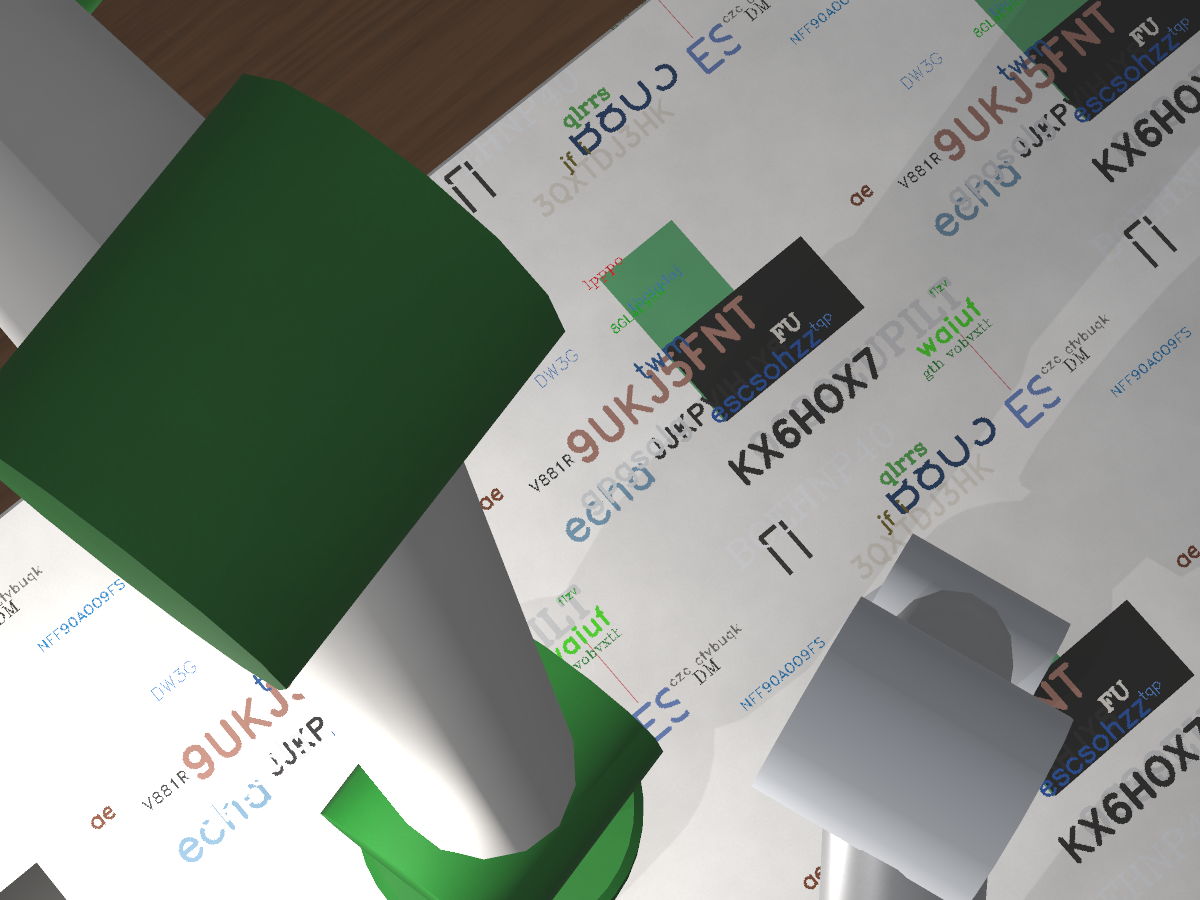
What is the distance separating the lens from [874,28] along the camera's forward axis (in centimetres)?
137.1

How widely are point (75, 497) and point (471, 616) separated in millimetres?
214

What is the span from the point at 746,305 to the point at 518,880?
0.321 meters

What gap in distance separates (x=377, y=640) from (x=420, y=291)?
0.525ft

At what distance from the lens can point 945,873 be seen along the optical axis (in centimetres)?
87.3

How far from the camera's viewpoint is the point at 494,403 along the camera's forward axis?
654 mm

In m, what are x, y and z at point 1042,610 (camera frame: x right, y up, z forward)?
(0.175, -0.064, 1.195)

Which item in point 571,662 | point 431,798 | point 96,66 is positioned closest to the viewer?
point 96,66

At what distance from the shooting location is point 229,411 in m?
0.614

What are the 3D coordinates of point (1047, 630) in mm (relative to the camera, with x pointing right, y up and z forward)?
(176, -71, 1182)

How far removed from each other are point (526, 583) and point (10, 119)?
627mm

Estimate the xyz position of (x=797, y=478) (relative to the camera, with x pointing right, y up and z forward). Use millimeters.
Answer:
(87, -13, 1324)

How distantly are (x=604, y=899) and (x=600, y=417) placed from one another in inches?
8.51

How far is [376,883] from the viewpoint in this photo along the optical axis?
49.33 inches

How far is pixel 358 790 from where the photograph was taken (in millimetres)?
1147

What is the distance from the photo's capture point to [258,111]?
637 mm

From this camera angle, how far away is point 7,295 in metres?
0.693

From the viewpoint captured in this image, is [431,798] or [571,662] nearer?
[431,798]

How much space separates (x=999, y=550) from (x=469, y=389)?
70.8 centimetres

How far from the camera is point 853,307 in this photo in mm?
1342

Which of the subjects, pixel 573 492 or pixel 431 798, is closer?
pixel 431 798

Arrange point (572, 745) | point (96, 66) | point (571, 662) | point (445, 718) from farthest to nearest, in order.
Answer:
point (571, 662), point (572, 745), point (445, 718), point (96, 66)
